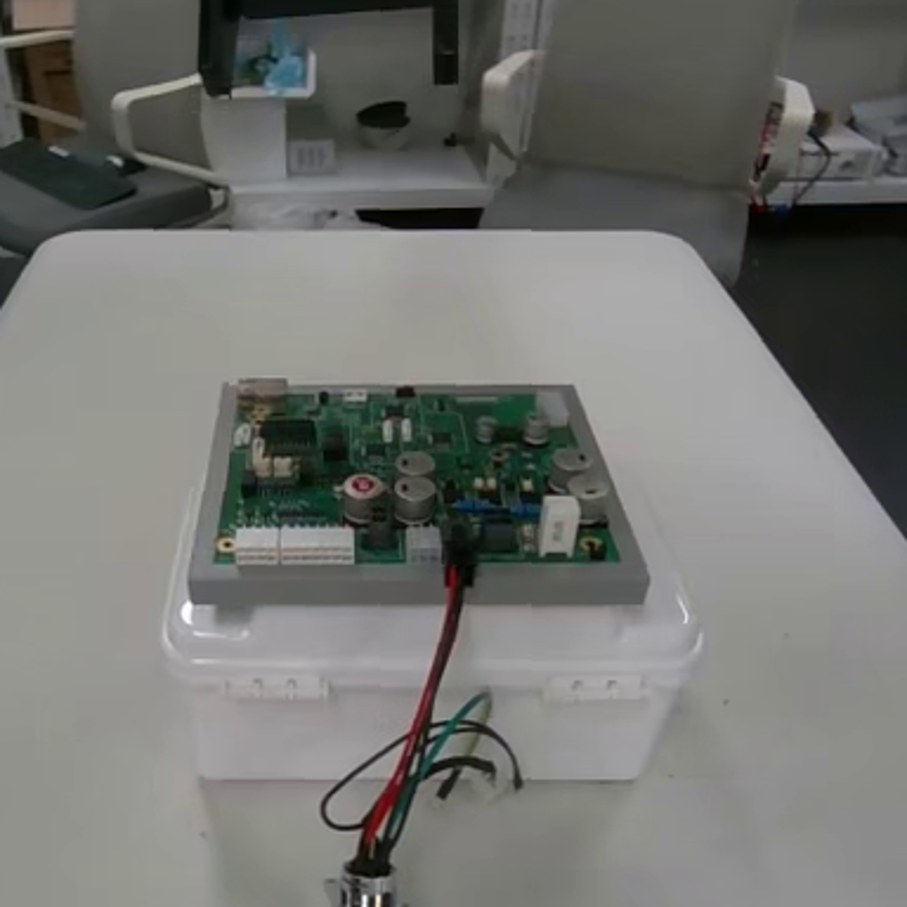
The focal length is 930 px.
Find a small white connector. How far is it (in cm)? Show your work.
Position in the image: (294, 544)
Endpoints: (279, 544), (353, 544)
Size in the image = 353 - 279 = 74 px
Physical size ≈ 3.1 cm
Depth = focal length · physical size / size in the image = 930 · 3.1 / 74 = 39.0 cm
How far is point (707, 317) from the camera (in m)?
0.936
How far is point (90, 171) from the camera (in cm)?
190.2
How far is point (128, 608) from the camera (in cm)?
60.2
